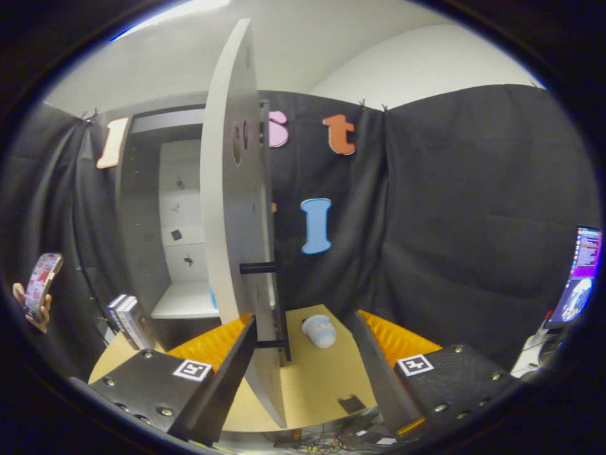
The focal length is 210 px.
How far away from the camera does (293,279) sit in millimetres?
1058

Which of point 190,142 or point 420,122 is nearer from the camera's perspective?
point 190,142

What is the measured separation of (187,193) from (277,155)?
486 millimetres

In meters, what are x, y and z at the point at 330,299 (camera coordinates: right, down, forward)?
(0.162, 0.486, 1.142)

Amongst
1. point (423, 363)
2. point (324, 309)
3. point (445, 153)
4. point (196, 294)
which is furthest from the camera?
point (324, 309)

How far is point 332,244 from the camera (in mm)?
1113

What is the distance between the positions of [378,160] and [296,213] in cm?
62.6

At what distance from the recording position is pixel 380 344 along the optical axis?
0.301ft

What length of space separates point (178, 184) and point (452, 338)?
146.5 cm

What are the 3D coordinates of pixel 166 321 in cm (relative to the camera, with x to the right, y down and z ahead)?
(-44.7, 34.6, 49.7)

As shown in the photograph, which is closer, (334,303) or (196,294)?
(196,294)

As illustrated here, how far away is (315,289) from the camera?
109.9 cm

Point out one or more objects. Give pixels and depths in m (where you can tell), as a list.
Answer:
- lit monitor (581,279)
- white shelf (185,301): 0.505 m
- phone (41,284)
- black handle (259,267)
- wooden table (325,378): 0.506 m
- pale grey cabinet door (237,239)

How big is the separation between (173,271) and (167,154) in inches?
19.87

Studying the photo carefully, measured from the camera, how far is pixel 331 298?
1.14 metres

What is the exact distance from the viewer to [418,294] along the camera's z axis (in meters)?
0.95

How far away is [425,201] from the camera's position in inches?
36.19

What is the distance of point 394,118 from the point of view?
3.374 feet
